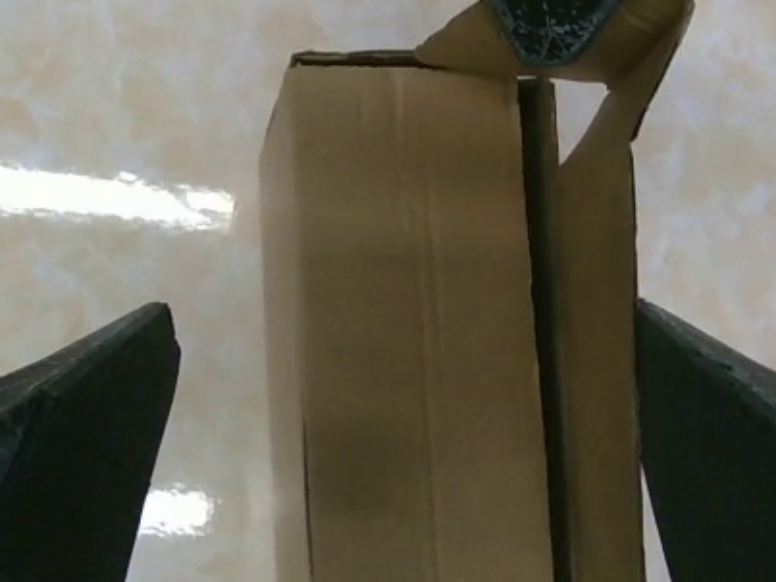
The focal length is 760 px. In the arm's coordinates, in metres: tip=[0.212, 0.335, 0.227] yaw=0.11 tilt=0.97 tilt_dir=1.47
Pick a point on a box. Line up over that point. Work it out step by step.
Box: pixel (449, 268)
Going straight down, the gripper lands at: (361, 316)
Offset right in the picture ≈ 0.021 m
Offset up in the picture ≈ 0.012 m
Picture right, in the arm's axes = (cos(yaw), sin(yaw)) = (cos(0.11), sin(0.11)) = (0.994, 0.110)
Picture up, in the arm's axes = (-sin(yaw), cos(yaw)) = (-0.110, 0.994)
Move = offset right * picture right + offset up * picture up = 0.021 * (0.994, 0.110) + 0.012 * (-0.110, 0.994) = (0.020, 0.014) m
Goal = tip + move = (0.212, 0.335) + (0.020, 0.014) = (0.232, 0.349) m
Distance to move = sqrt(0.020^2 + 0.014^2) = 0.024 m
Lined up to begin with (within 0.02 m)? 0.024 >= 0.02, so no
